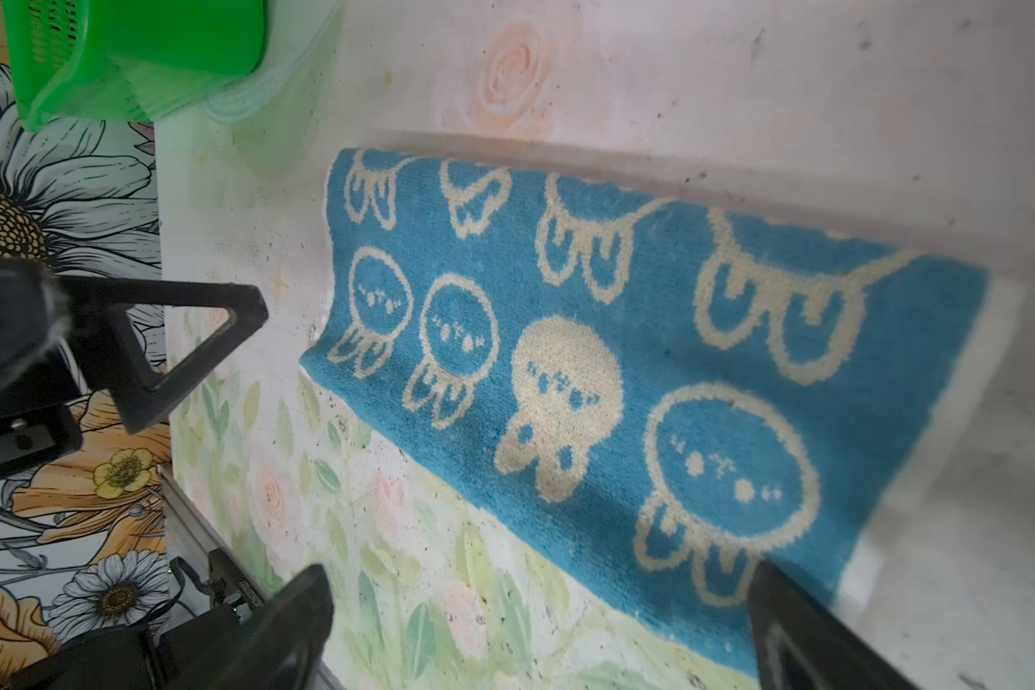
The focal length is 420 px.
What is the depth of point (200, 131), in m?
0.396
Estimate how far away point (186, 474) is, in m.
0.511
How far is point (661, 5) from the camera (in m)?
0.142
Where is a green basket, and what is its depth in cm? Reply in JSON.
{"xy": [133, 26], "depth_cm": 24.1}
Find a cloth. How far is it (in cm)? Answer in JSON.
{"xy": [690, 384], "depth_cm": 13.0}
